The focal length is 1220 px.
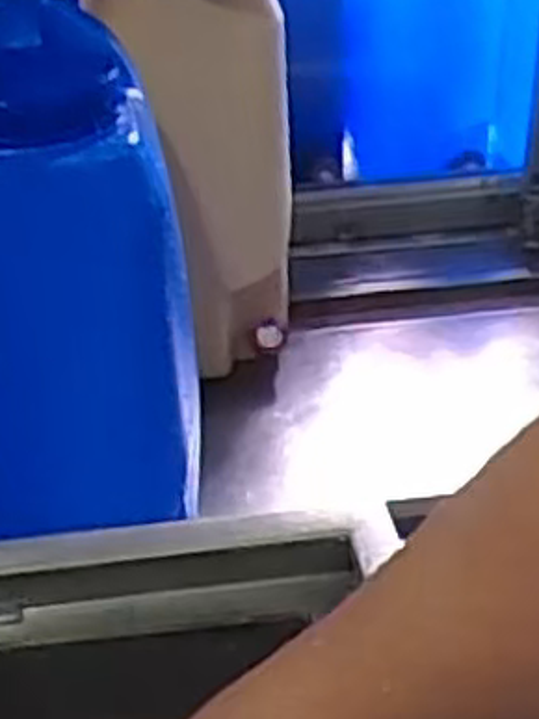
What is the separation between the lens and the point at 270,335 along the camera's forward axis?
1.29m

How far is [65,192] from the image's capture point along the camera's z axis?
0.78 m

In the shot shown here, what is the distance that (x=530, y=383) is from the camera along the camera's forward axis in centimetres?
133.4

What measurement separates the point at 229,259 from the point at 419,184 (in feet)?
1.54

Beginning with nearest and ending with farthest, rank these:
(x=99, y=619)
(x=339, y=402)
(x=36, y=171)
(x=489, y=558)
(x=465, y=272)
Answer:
(x=489, y=558) → (x=99, y=619) → (x=36, y=171) → (x=339, y=402) → (x=465, y=272)

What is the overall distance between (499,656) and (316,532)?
0.30 meters

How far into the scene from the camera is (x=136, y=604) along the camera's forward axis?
0.65 meters

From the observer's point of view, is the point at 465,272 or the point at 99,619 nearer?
the point at 99,619

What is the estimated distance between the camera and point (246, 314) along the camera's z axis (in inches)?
51.15

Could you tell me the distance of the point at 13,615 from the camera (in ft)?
2.10

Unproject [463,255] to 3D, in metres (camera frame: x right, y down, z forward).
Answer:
(0.249, -0.131, 1.591)

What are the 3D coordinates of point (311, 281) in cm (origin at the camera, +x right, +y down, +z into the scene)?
(5.2, -9.4, 153.0)

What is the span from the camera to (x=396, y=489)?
1.18 metres

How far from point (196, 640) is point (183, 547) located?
0.05 meters

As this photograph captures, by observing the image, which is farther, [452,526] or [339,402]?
[339,402]

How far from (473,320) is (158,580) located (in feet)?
2.83

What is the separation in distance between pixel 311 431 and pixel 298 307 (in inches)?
10.39

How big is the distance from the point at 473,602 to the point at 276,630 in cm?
30.9

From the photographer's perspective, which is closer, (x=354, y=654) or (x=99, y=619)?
(x=354, y=654)

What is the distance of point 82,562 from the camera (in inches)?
25.42

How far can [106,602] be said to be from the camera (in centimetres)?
64.4

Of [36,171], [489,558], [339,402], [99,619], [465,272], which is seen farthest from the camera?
[465,272]

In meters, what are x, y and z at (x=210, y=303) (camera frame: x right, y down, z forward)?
(-0.059, -0.055, 1.259)
